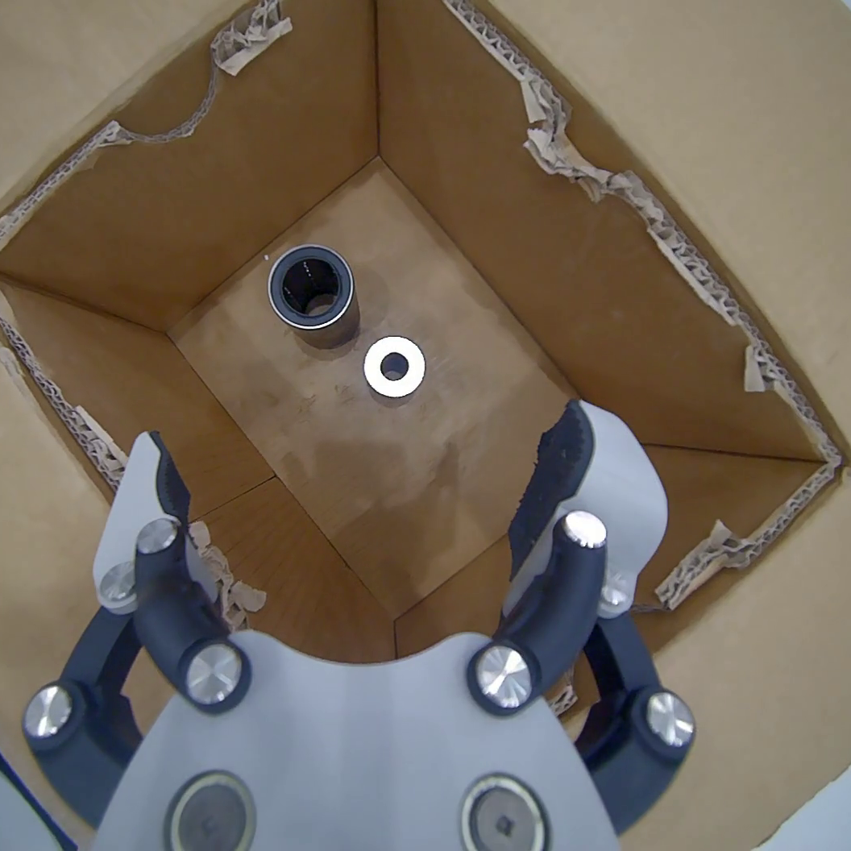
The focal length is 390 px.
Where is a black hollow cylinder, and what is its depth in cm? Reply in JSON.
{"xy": [312, 293], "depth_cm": 27.8}
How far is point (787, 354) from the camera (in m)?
0.129
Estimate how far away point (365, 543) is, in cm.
28.7
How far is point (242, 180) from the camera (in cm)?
21.8
